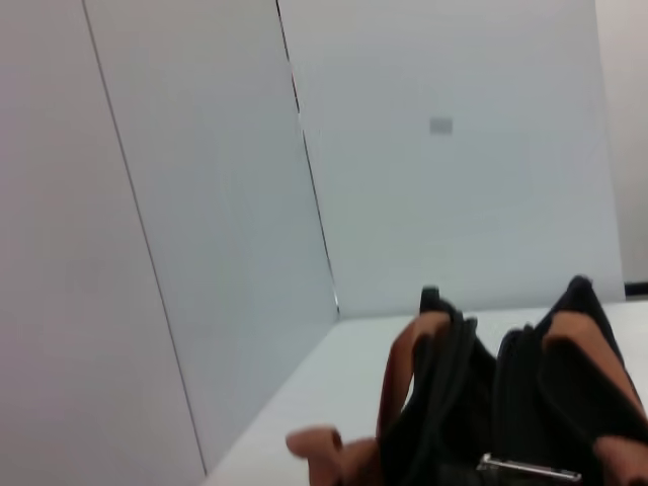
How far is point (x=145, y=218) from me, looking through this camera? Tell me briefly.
From the lens, point (x=145, y=218) is about 57.6 centimeters away.

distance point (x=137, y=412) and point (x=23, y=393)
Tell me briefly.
The real-world distance between point (x=137, y=412) and point (x=23, y=393) is approximately 12.3 centimeters.

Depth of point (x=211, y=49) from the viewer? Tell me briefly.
From the lens, point (x=211, y=49) is about 70.1 centimeters away.

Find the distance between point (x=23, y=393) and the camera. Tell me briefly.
Looking through the camera, point (x=23, y=393) is about 44.2 centimeters away.

